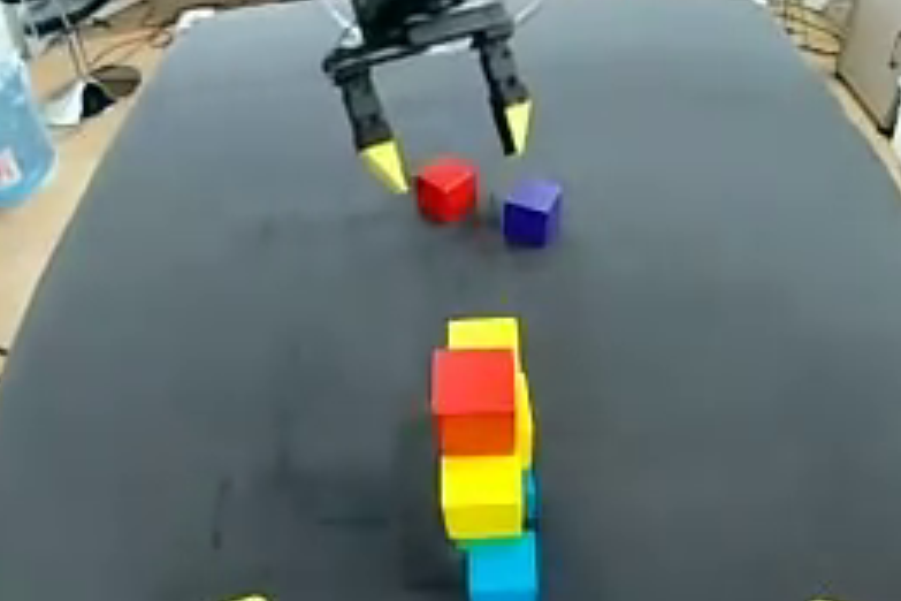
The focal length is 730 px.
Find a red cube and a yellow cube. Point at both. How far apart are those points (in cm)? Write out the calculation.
Red cube: at (474, 381), depth ≈ 27.0 cm
Yellow cube: at (481, 488), depth ≈ 27.4 cm
Offset in the image plane ≈ 4.1 cm
Depth offset = 27.4 - 27.0 = 0.4 cm
Straight-line distance = sqrt(offset in the image plane^2 + depth offset^2) = sqrt(4.1^2 + 0.4^2) = 4.1 cm
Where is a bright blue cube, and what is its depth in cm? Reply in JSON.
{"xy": [505, 564], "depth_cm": 31.2}
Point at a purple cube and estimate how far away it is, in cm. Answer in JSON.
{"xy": [536, 208], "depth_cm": 46.8}
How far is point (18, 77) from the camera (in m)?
1.564
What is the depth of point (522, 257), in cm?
48.3
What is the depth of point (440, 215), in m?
0.498
